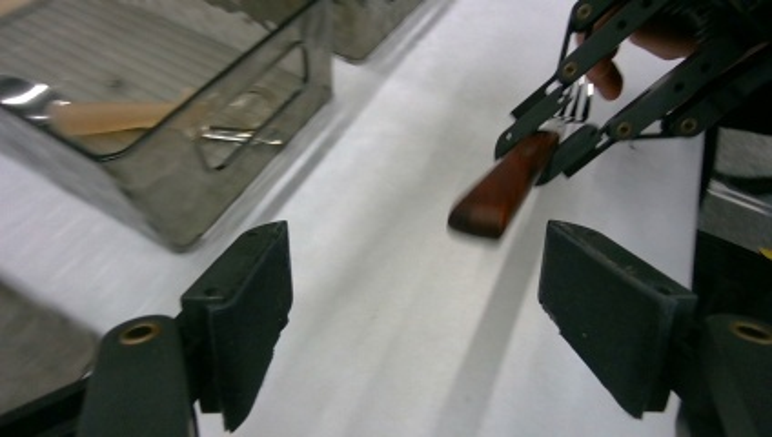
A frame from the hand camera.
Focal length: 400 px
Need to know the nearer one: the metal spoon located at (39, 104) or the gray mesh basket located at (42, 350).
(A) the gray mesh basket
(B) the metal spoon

A

